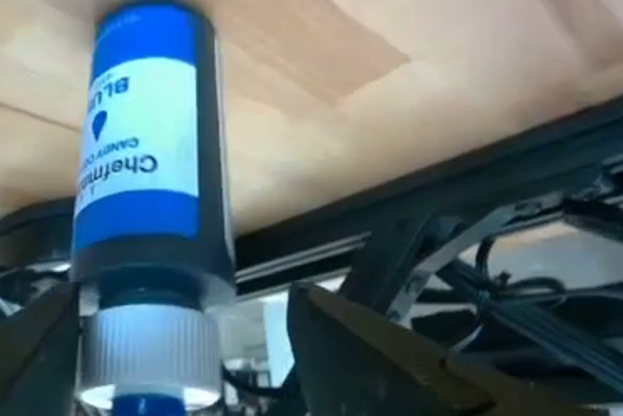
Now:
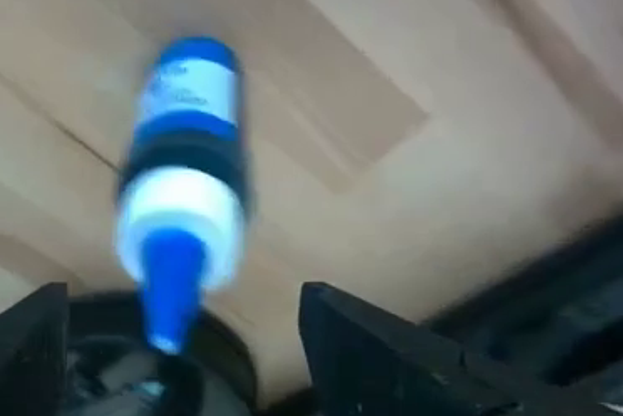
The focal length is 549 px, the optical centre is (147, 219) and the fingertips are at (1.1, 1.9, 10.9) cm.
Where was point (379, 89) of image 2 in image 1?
[359, 42]
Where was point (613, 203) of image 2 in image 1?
[579, 104]
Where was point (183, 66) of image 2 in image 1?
[126, 74]
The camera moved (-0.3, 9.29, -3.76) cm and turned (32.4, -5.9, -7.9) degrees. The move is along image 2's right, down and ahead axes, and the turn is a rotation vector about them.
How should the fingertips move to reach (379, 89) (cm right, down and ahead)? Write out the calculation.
In image 1: (359, 42)
Lens distortion: small
Corrected for the turn = (359, 42) rotated by (-32.4, 5.9, 7.9) degrees = (429, 397)
Disparity in y = 397 − 89 = 308 px
Pixels from centre = 397 − 219 = 178 px
Depth = (focal length × move down − pixels from centre × move ahead) ÷ disparity = (549 × 9.29 − 178 × (-3.76)) ÷ 308 = (5100.21 − (-669.28)) ÷ 308 = 5769.49 ÷ 308 = 18.7 cm
Right of the camera = (x − centre x) × depth ÷ focal length = (379 − 147) × 18.7 ÷ 549 = 7.9 cm
Down from the camera = (y − centre y) × depth ÷ focal length = (89 − 219) × 18.7 ÷ 549 = -4.4 cm
Offset = (right, down, depth) − fingertips = (7.9, -4.4, 18.7) − (1.1, 1.9, 10.9) = (6.8, -6.3, 7.8) cm
Between the fingers? no
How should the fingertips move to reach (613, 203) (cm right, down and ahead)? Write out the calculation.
In image 1: (579, 104)
Lens distortion: small
Corrected for the turn = (579, 104) rotated by (-32.4, 5.9, 7.9) degrees = (712, 509)
Disparity in y = 509 − 203 = 306 px
Pixels from centre = 509 − 219 = 290 px
Depth = (focal length × move down − pixels from centre × move ahead) ÷ disparity = (549 × 9.29 − 290 × (-3.76)) ÷ 306 = (5100.21 − (-1090.4)) ÷ 306 = 6190.61 ÷ 306 = 20.2 cm
Right of the camera ≈ 17.4 cm
Down from the camera ≈ -0.6 cm
Offset = (right, down, depth) − fingertips = (17.4, -0.6, 20.2) − (1.1, 1.9, 10.9) = (16.3, -2.5, 9.3) cm
Between the fingers? no
